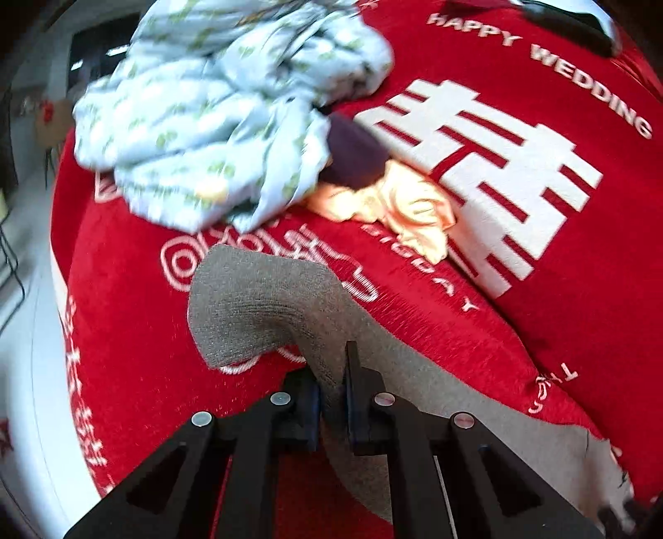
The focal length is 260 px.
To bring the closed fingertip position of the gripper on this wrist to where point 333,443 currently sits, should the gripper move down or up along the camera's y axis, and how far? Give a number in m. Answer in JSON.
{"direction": "down", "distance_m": 0.037}

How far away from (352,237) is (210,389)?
0.245 meters

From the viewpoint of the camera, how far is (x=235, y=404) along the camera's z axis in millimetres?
149

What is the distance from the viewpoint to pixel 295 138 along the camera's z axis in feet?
0.836

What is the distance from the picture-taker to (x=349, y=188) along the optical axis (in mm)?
355

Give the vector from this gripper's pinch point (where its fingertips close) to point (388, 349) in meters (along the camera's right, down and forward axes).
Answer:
(0.030, 0.002, 0.003)

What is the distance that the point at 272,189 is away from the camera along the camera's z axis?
0.243 metres

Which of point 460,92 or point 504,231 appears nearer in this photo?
point 504,231

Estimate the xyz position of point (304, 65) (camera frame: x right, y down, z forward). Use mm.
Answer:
(-46, -343, 295)

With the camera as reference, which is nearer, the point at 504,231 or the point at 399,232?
the point at 504,231

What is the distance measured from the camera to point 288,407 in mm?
73

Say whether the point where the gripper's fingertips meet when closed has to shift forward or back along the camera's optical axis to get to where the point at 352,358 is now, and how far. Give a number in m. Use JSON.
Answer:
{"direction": "back", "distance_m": 0.031}

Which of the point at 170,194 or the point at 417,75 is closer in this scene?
the point at 170,194

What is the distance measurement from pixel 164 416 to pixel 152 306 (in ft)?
0.317

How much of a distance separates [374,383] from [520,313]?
317mm

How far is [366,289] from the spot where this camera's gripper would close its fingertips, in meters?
0.123

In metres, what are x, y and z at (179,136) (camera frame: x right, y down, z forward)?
(-0.191, -0.180, 0.235)

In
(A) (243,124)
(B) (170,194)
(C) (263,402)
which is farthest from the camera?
(A) (243,124)

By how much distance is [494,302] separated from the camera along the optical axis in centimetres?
32.1

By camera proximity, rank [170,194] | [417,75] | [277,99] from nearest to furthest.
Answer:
[170,194] < [277,99] < [417,75]

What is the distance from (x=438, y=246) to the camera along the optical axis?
0.350 m

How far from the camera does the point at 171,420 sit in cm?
12.6

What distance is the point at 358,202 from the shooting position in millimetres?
359

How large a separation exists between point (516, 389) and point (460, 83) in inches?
18.82

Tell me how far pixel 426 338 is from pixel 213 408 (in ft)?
0.640

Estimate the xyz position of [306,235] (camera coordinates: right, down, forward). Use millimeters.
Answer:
(-30, -51, 277)

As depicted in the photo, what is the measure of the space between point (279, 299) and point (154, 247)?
0.686 feet
